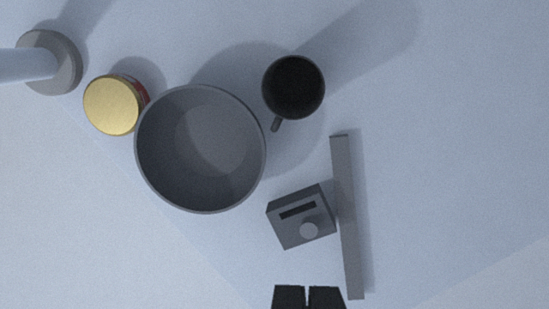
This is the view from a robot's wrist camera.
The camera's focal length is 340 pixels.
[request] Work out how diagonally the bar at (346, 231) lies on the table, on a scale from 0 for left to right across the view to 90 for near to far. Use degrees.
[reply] 81
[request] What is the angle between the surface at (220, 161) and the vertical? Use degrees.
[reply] 90
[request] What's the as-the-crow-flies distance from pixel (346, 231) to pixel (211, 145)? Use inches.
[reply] 9.3
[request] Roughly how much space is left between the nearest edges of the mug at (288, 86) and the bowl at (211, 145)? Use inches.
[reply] 0.4
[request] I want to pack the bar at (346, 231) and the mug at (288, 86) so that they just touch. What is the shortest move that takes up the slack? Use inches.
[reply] 2.1
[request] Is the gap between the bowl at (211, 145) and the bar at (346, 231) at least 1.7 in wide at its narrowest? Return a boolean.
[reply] true
